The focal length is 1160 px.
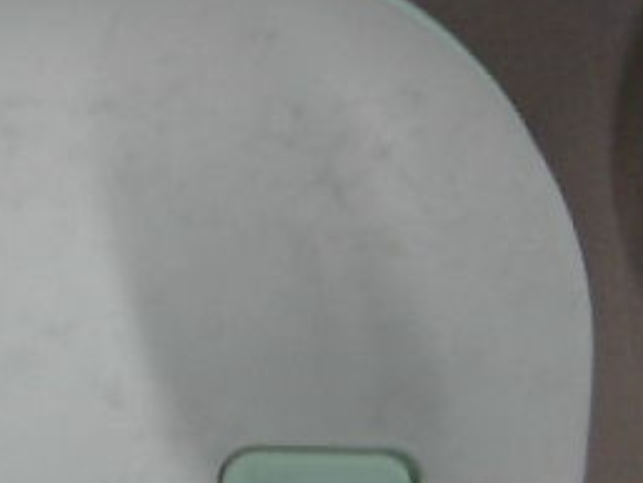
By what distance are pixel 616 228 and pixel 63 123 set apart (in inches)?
8.93

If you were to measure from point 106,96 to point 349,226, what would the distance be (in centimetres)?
3.3

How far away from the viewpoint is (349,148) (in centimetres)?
13.9

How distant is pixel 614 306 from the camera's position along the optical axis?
339 millimetres

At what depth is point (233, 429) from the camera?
5.68 inches

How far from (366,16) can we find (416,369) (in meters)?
0.044

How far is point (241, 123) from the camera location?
0.137 metres

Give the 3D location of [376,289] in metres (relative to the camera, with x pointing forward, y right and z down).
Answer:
(0.142, 0.007, 0.006)

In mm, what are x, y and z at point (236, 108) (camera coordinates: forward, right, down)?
(137, -10, -16)

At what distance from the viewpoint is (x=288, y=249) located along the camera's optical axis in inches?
5.49

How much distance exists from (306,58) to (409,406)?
0.148ft

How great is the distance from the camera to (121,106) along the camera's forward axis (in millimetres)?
135

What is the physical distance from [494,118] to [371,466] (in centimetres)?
4.7

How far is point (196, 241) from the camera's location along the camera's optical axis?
0.138 metres

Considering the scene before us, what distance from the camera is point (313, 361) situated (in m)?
0.143

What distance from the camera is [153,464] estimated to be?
0.474 ft

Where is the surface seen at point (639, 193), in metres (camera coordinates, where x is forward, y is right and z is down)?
(0.329, 0.087, -0.013)
